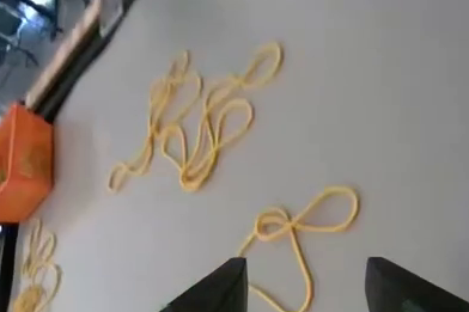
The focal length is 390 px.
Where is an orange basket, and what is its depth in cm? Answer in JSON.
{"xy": [16, 176], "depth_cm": 48.4}
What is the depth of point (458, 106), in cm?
18.7
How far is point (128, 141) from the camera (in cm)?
40.9
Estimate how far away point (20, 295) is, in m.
0.491
